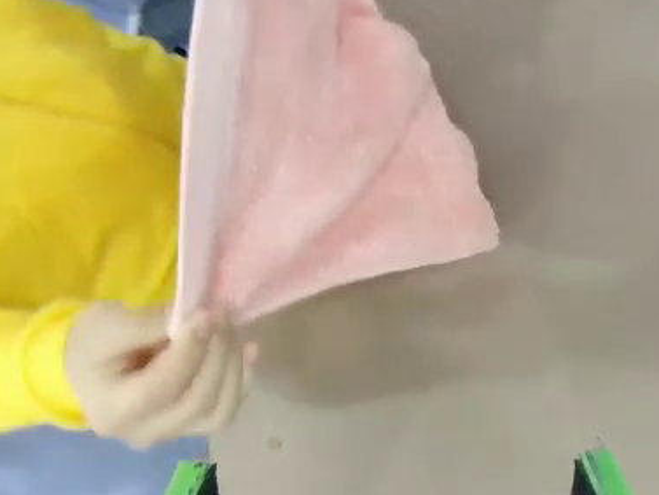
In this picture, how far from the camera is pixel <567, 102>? 0.599 metres
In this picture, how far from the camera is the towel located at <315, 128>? 0.466 metres
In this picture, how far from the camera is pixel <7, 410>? 0.446 metres
